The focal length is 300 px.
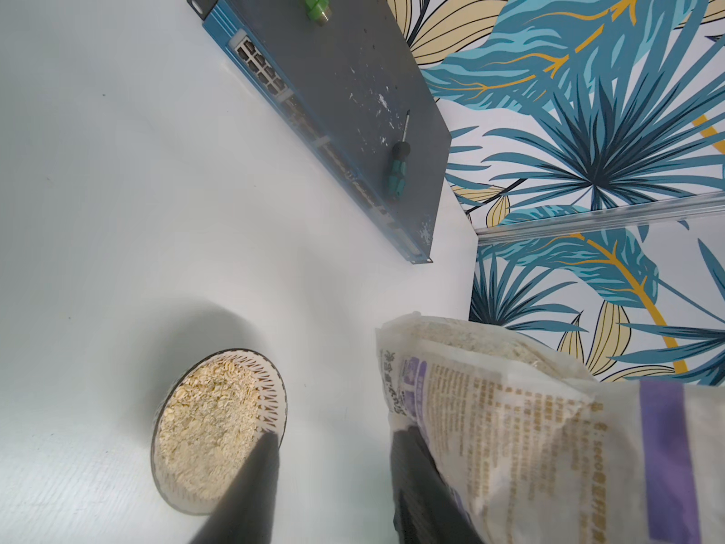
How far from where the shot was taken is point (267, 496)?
0.078 meters

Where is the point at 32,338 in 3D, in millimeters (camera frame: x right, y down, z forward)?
(-223, 42, 184)

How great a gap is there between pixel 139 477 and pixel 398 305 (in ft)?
1.383

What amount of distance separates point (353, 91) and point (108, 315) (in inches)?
14.69

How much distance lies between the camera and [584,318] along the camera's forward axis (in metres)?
0.727

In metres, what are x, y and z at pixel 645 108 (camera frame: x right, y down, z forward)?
(0.490, -0.268, 0.581)

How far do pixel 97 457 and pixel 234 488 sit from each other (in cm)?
23.3

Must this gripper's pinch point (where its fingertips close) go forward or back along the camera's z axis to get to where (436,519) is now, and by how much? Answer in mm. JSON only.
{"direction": "back", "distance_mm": 31}

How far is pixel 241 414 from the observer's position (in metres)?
0.256

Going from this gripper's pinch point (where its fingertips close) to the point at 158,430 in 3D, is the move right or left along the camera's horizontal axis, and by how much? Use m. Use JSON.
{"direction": "left", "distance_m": 0.133}

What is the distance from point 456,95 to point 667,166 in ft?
1.445

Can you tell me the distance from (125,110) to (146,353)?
0.623ft

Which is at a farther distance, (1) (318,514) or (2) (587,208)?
(2) (587,208)

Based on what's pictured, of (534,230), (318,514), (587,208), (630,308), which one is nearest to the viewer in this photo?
(318,514)

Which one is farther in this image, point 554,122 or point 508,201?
point 508,201

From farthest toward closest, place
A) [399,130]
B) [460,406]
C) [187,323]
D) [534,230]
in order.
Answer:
1. [534,230]
2. [399,130]
3. [187,323]
4. [460,406]

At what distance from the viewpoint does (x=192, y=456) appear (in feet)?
0.736

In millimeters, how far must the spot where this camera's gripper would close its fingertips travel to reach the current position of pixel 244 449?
215

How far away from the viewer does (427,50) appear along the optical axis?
0.560 metres

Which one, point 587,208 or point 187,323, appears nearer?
point 187,323

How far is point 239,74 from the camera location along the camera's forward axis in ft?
1.058

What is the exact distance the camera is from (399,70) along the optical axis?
516 millimetres

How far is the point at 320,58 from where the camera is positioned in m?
0.365

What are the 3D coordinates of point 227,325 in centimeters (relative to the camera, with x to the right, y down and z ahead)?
(-13.7, 5.0, 29.6)

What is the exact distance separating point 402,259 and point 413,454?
50.5 centimetres

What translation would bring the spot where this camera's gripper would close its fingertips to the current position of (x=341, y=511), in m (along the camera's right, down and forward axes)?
(-0.020, 0.252, 0.317)

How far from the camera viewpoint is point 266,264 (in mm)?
337
